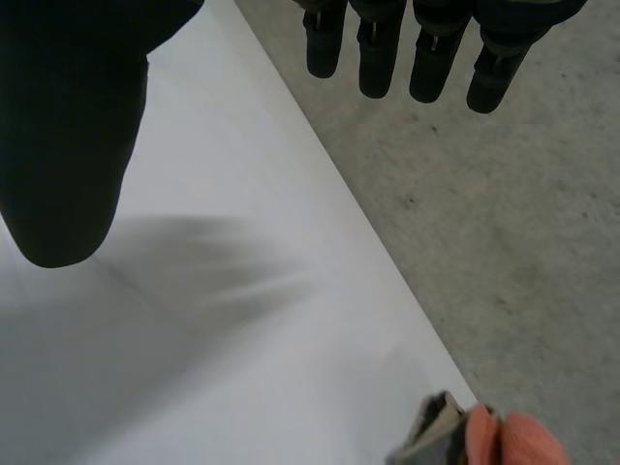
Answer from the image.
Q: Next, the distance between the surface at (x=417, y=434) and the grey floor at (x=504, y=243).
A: 13.4 inches
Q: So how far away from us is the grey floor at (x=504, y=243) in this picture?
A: 22.1 inches
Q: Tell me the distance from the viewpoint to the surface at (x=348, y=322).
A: 14.1 inches
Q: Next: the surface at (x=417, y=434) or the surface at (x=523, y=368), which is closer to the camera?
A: The surface at (x=417, y=434)
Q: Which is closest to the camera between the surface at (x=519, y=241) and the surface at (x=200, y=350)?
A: The surface at (x=200, y=350)
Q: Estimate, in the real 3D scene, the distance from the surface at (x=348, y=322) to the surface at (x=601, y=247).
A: 15.5 inches
